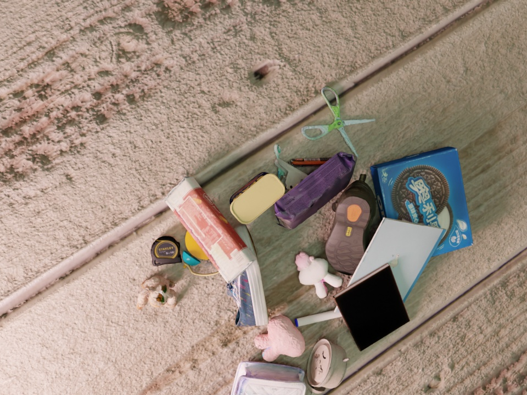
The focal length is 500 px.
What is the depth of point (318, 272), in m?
1.113
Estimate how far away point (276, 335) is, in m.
1.105
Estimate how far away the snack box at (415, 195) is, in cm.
115.5
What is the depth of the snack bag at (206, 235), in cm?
102.0
